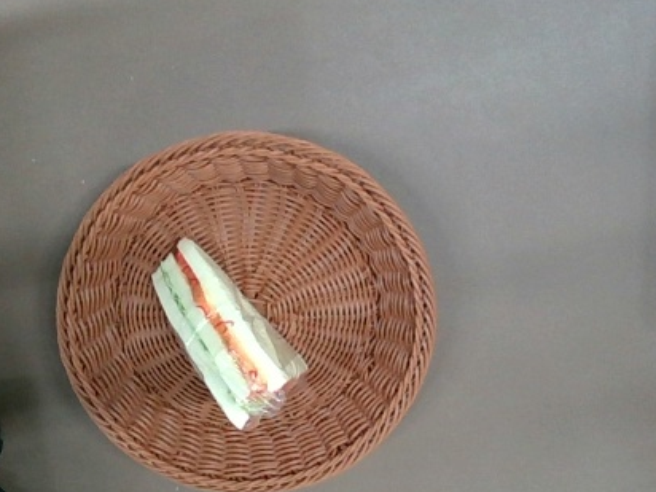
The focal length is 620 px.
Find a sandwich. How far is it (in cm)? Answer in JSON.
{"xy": [225, 333], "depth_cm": 44.1}
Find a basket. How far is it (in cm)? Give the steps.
Pixel: (365, 386)
Opposite edges: (56, 313), (435, 313)
Span in the image = 435 - 56 = 379 px
Actual span ≈ 29.3 cm
Distance = focal length × actual span / span in the image = 620 × 29.3 / 379 = 47.9 cm
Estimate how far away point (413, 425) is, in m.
0.559
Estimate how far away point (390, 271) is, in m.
0.493
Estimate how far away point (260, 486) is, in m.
0.511
